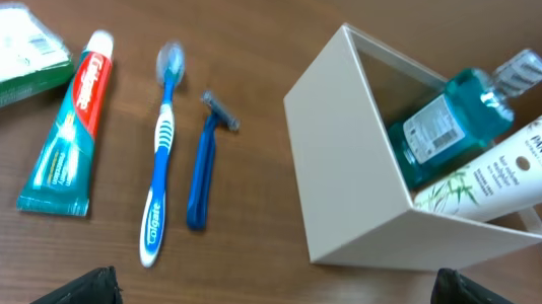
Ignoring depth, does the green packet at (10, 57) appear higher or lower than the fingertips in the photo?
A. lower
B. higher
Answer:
B
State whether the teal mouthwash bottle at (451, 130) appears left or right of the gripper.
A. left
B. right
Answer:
B
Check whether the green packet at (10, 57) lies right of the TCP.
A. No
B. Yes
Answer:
A
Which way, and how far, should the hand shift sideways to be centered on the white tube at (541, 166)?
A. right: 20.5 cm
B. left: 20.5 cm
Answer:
A
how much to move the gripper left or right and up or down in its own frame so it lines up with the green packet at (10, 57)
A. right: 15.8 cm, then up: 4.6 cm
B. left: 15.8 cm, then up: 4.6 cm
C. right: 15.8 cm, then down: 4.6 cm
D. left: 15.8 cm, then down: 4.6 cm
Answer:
B
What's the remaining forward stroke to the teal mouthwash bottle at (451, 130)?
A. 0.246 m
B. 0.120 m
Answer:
A
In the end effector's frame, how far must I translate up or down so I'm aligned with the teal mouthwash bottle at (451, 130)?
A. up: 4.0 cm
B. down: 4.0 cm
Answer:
B
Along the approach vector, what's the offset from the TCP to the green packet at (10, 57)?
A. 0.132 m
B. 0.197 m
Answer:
A
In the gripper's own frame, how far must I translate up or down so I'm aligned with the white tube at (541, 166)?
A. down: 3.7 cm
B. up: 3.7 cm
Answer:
A
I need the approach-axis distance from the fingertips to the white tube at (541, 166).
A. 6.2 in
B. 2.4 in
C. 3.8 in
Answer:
A
